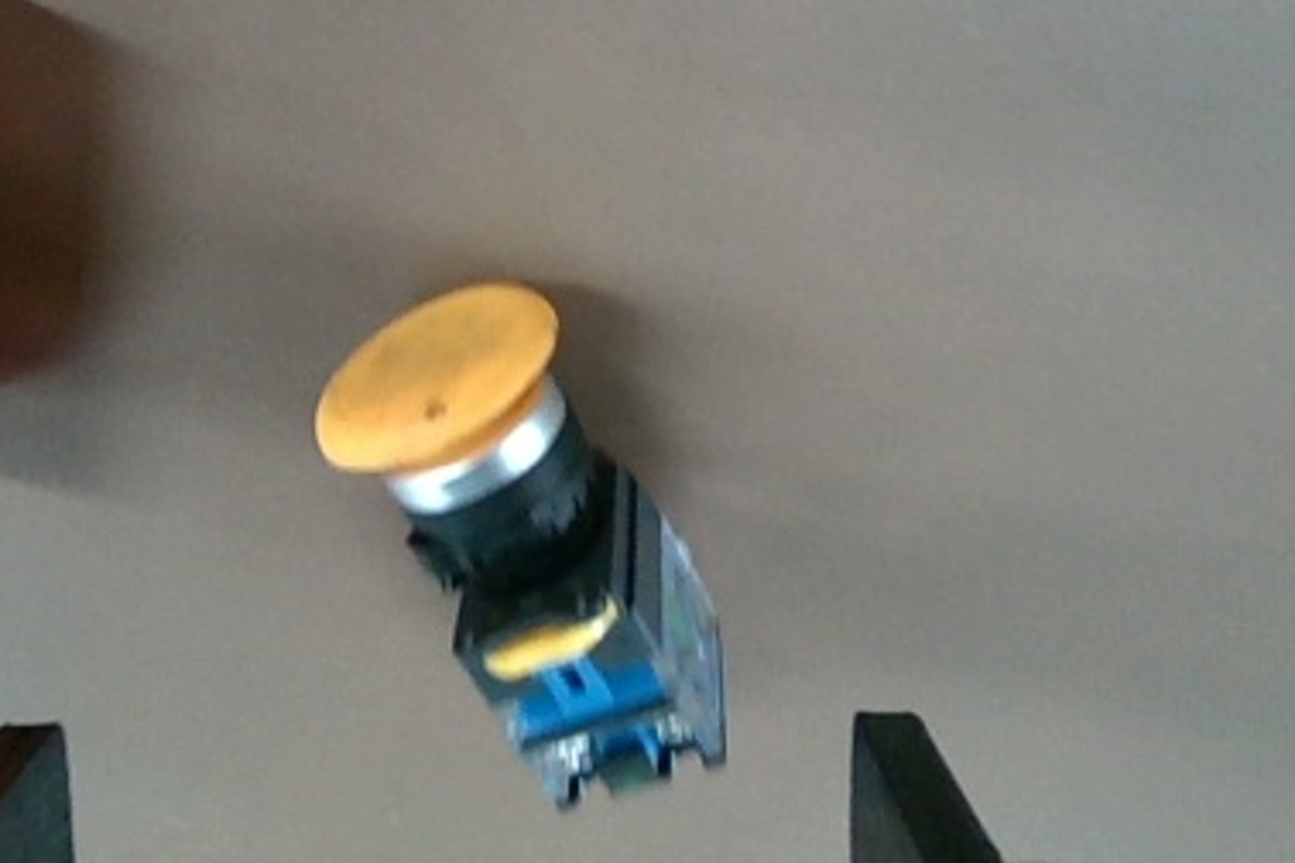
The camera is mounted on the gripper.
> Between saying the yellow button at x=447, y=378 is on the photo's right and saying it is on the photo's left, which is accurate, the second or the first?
the second
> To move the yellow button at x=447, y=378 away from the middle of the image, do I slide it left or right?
left
